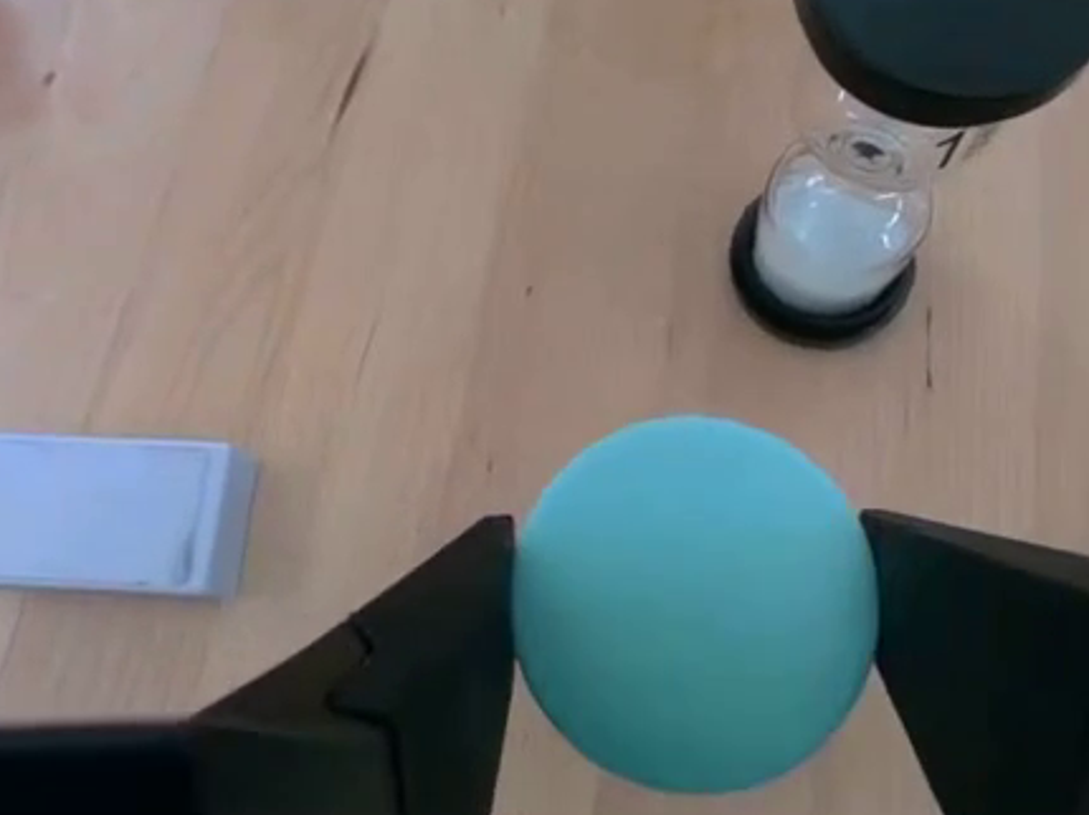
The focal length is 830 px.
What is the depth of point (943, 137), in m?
0.133
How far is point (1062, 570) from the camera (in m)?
0.076
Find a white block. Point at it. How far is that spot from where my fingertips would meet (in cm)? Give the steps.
Where the fingertips would meet: pixel (700, 558), depth ≈ 10.9 cm
White block: pixel (102, 515), depth ≈ 18.3 cm
Ahead = object depth − fingertip depth = 18.3 − 10.9 = 7.4 cm
Right of the fingertips ≈ -12.6 cm
Down from the fingertips ≈ 0.3 cm
Straight-line distance = √(ahead² + right² + down²) = √(7.4² + (-12.6)² + 0.3²) = 14.6 cm
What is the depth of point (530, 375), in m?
0.208
